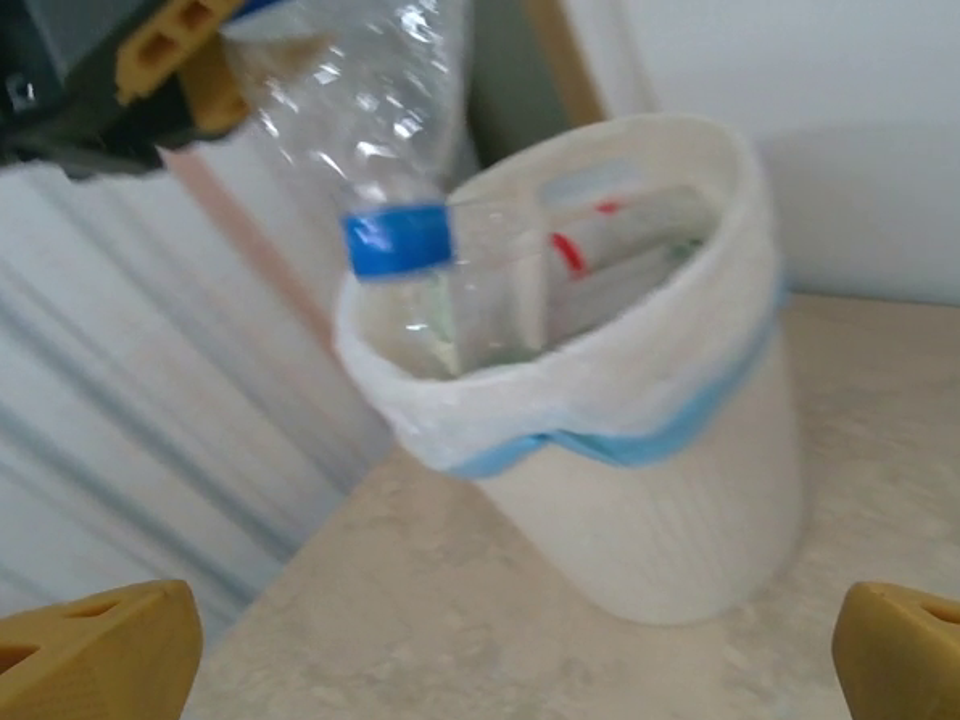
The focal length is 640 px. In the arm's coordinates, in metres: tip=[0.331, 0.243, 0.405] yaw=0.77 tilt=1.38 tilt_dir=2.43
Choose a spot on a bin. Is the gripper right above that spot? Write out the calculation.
Bin: pixel (675, 484)
Where the gripper would land: below the image
Gap right in the image ≈ 0.003 m
Gap up in the image ≈ 0.192 m
Image right, in the arm's axes = (cos(yaw), sin(yaw)) = (cos(0.77), sin(0.77)) = (0.718, 0.696)
Image up, in the arm's axes = (-sin(yaw), cos(yaw)) = (-0.696, 0.718)
Move = gap right × image right + gap up × image up = 0.003 × (0.718, 0.696) + 0.192 × (-0.696, 0.718) = (-0.131, 0.140) m
Target = tip + move = (0.331, 0.243) + (-0.131, 0.140) = (0.200, 0.383) m
Distance to move = √((-0.131)² + 0.140²) = 0.192 m
Lined up (within 0.02 m)? 0.192 ≥ 0.02, so no
